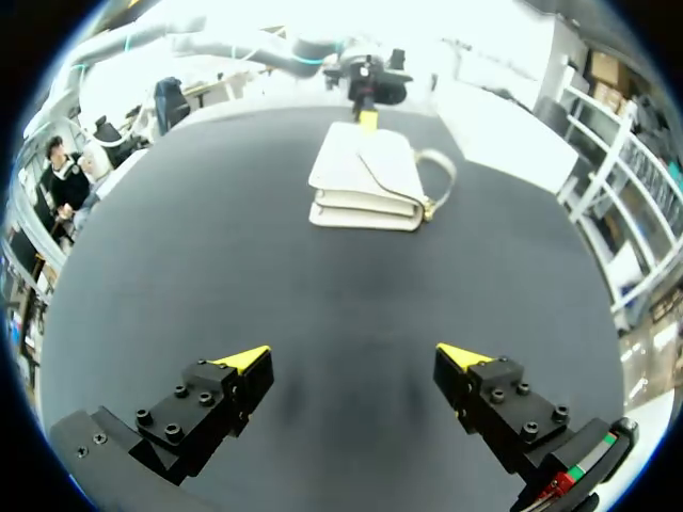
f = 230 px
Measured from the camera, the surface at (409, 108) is 606 millimeters away.
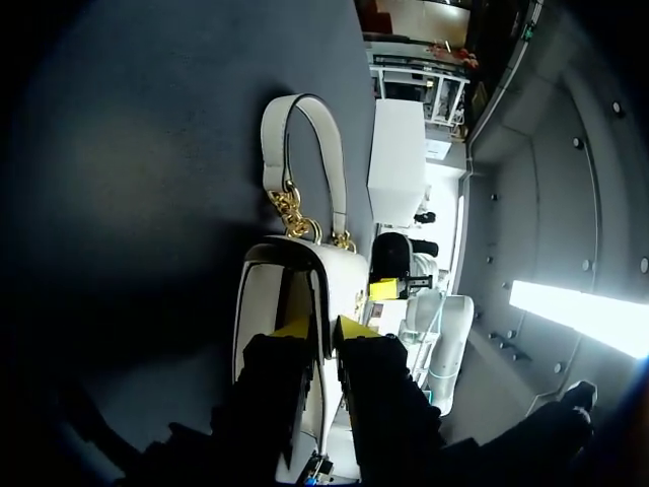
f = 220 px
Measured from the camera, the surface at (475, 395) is 2497 millimeters away.
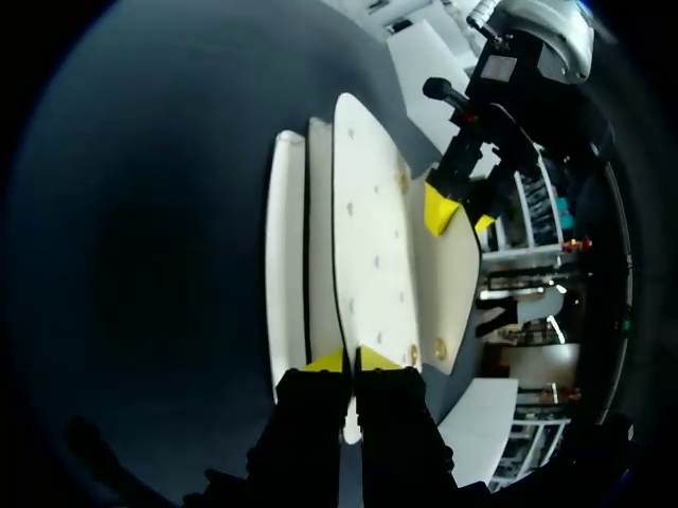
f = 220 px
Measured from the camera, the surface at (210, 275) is 110 millimeters away.
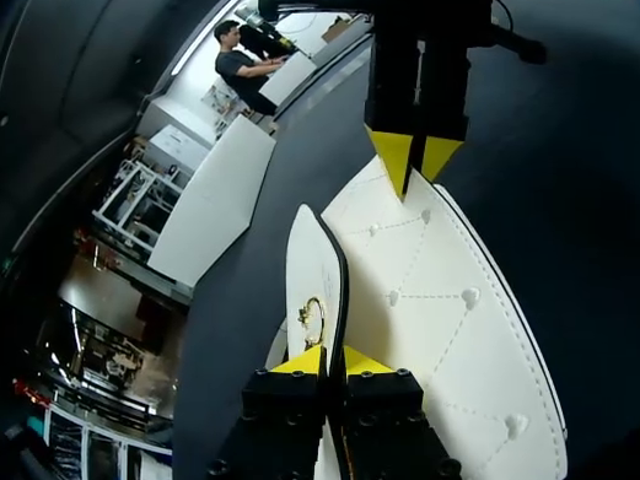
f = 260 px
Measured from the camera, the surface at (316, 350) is 105 millimeters away.
